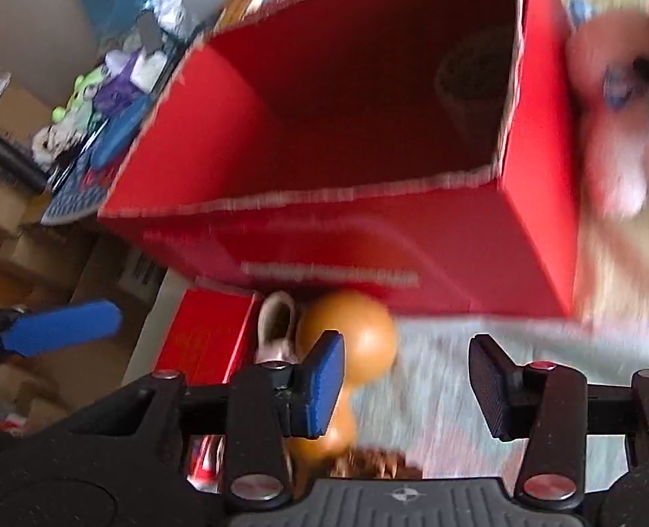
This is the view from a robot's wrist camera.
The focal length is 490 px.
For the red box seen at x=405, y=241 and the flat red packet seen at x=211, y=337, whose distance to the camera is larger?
The flat red packet

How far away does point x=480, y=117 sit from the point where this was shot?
275 mm

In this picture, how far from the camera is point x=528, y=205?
171 mm

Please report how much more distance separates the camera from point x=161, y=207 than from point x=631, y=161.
166 mm

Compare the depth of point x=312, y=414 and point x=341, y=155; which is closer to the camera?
Point x=312, y=414

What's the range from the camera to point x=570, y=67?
228 mm

